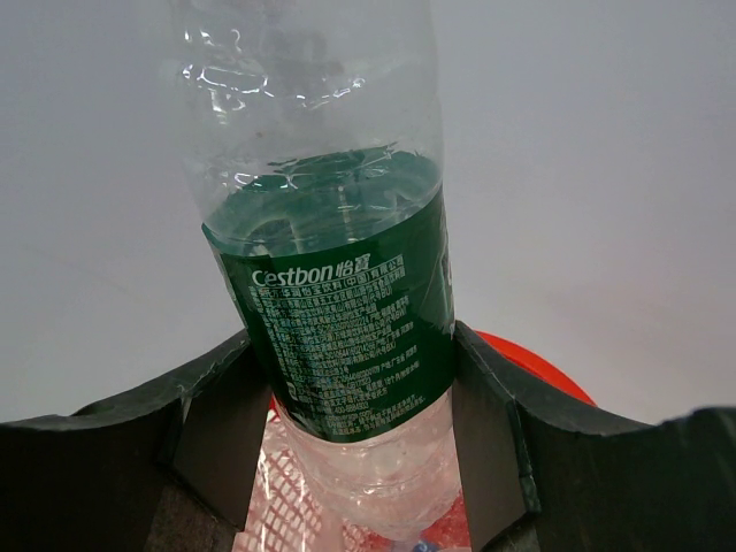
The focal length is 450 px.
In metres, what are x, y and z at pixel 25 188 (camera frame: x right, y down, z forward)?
(-0.334, -0.080, 0.422)

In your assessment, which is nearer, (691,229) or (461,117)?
(691,229)

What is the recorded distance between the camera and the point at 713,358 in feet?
1.028

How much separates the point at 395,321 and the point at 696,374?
0.331m

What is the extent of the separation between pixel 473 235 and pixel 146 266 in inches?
14.43

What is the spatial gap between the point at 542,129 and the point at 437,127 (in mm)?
97

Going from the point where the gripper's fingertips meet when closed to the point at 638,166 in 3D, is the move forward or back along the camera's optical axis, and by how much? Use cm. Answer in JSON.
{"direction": "forward", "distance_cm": 12.9}

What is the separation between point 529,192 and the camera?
361 mm

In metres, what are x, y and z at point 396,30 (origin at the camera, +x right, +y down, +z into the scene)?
(0.014, -0.188, 0.348)

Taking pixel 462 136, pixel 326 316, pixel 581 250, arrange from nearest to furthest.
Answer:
pixel 326 316 → pixel 581 250 → pixel 462 136

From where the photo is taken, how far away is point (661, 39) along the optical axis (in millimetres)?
231

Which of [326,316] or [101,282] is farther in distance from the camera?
[101,282]

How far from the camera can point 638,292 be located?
331 millimetres

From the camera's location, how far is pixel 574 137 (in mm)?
302

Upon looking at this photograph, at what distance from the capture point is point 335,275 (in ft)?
0.315

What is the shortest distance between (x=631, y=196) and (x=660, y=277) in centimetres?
6.4

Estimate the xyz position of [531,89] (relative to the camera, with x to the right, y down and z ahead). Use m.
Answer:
(0.105, -0.125, 0.306)

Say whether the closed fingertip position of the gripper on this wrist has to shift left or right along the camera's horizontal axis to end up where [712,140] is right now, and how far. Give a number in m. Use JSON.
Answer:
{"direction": "right", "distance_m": 0.185}

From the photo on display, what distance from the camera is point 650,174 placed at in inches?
10.83

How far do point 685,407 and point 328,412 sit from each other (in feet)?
1.187

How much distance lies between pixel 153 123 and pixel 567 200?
41.2 cm

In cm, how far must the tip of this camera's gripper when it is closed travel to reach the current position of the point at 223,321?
49.1

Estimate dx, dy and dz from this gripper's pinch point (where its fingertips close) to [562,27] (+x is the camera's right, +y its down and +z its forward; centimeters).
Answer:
(11.6, -16.6, 11.8)

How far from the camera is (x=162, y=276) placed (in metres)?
0.528

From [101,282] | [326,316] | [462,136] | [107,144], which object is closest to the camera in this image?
[326,316]

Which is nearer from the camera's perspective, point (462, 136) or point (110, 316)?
point (462, 136)

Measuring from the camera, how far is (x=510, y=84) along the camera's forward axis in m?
0.318
